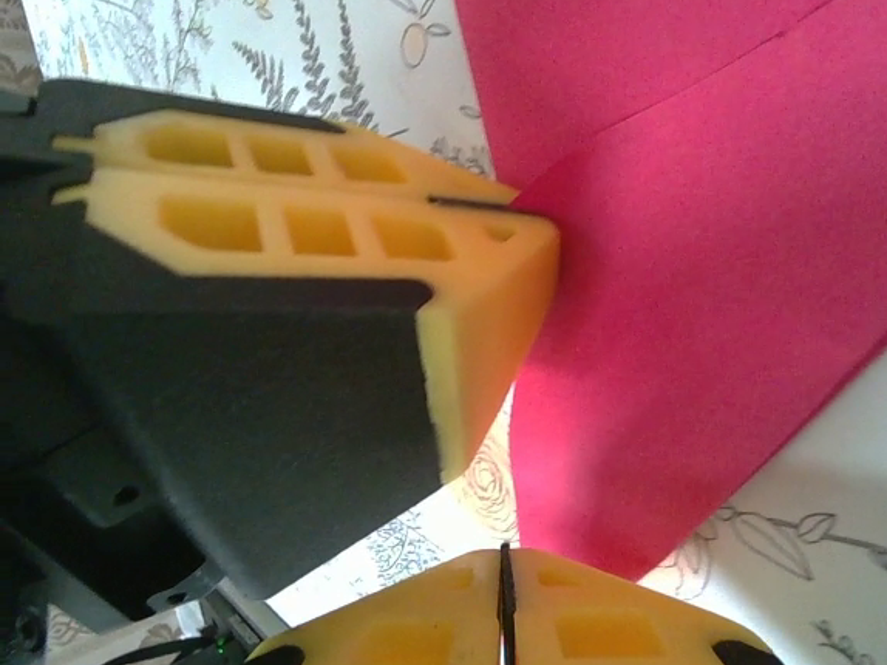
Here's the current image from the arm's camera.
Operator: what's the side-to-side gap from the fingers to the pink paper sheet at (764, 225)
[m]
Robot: right 0.03 m
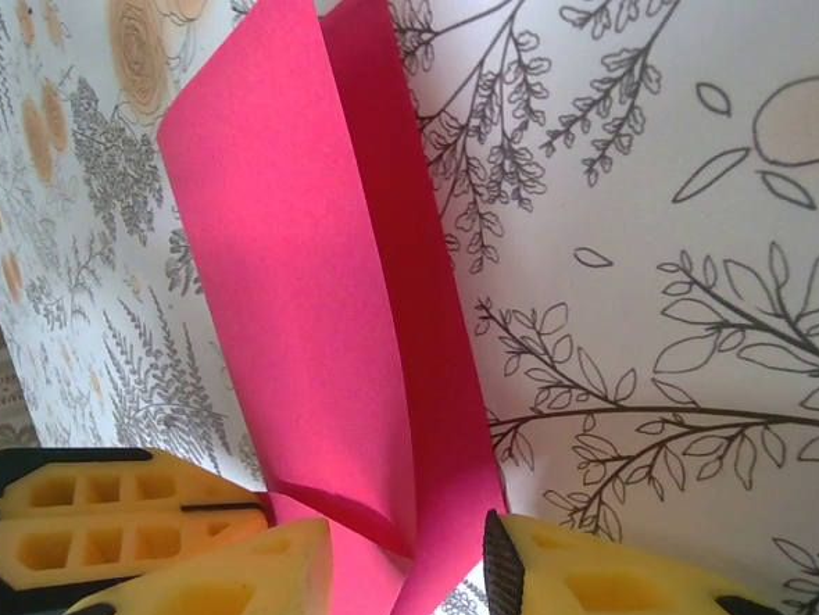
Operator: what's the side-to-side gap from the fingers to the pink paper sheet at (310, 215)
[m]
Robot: left 0.02 m
